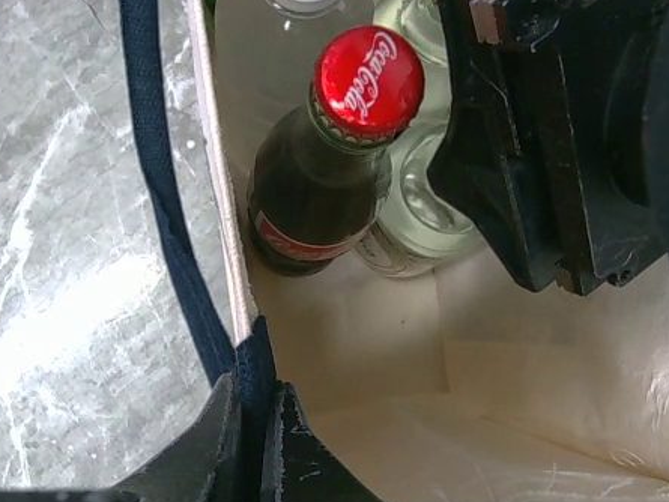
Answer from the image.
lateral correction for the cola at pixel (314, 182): right
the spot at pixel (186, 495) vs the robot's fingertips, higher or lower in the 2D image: lower
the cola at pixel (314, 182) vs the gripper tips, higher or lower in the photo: higher
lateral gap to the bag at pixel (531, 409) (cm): right 12
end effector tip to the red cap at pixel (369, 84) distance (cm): 8
